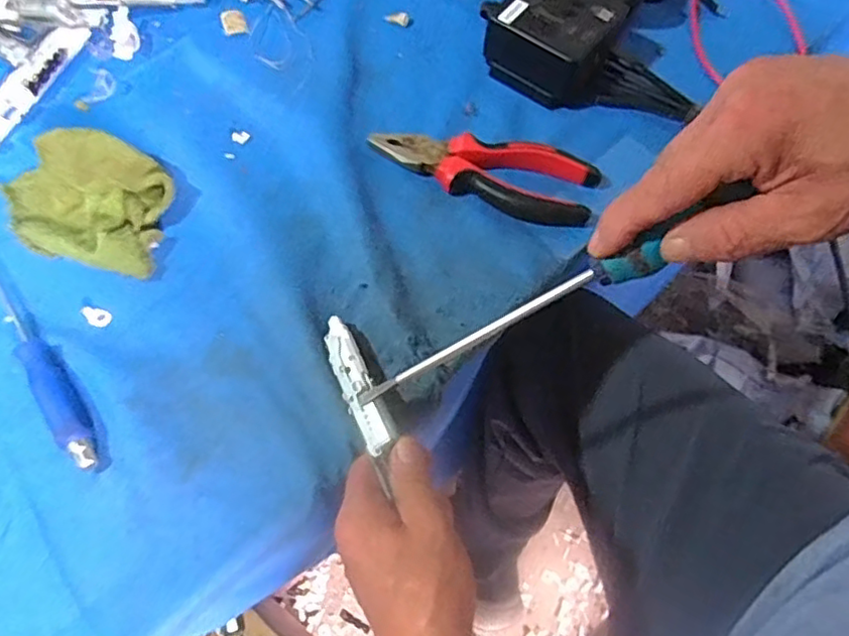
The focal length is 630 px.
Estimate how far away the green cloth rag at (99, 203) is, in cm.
42.8
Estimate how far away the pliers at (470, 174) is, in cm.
43.8
